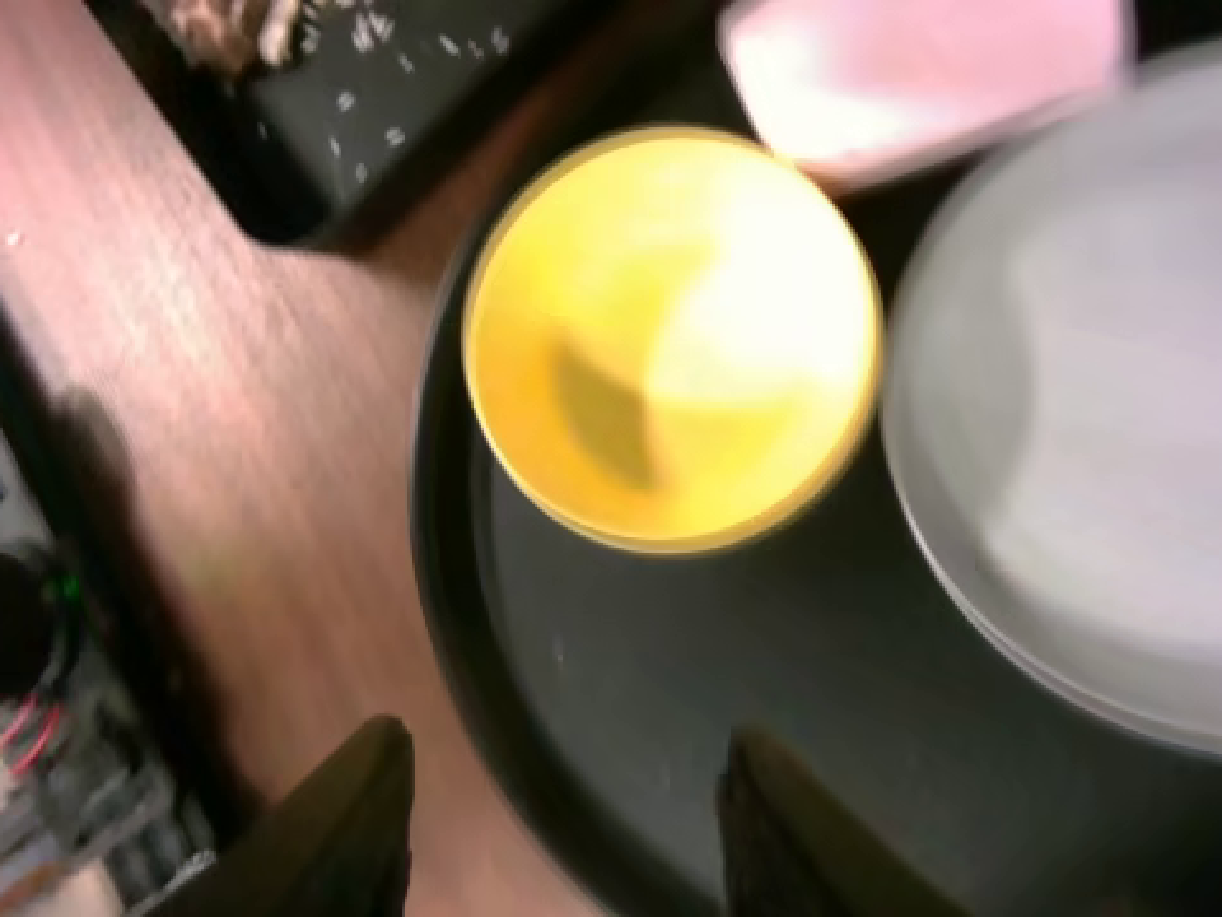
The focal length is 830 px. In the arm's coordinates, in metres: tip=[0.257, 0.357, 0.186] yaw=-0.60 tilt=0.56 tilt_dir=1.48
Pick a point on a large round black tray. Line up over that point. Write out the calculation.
Large round black tray: at (614, 653)
Where the gripper would land: (727, 590)
Gap right in the picture ~ -0.040 m
Gap up in the picture ~ -0.023 m
Picture right, in the arm's axes = (cos(yaw), sin(yaw)) = (cos(-0.60), sin(-0.60)) = (0.825, -0.565)
Picture up, in the arm's axes = (-sin(yaw), cos(yaw)) = (0.565, 0.825)
Move = gap right * picture right + gap up * picture up = -0.040 * (0.825, -0.565) + (-0.023) * (0.565, 0.825) = (-0.046, 0.004) m
Goal = tip + move = (0.257, 0.357) + (-0.046, 0.004) = (0.211, 0.361) m
Distance to move = sqrt((-0.046)**2 + 0.004**2) = 0.046 m
Lined up already (within 0.02 m)? 0.046 >= 0.02, so no
